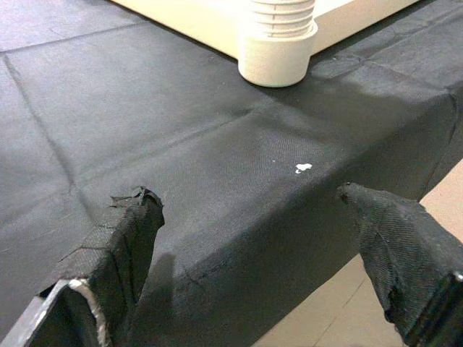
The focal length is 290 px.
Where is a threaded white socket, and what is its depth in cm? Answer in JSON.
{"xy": [278, 28], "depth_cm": 19.9}
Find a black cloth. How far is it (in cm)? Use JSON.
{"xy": [116, 104], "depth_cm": 22.1}
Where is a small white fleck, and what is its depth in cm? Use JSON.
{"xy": [301, 168], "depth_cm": 17.5}
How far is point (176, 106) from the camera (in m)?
0.218
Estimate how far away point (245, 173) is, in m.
0.171
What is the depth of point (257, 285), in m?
0.162
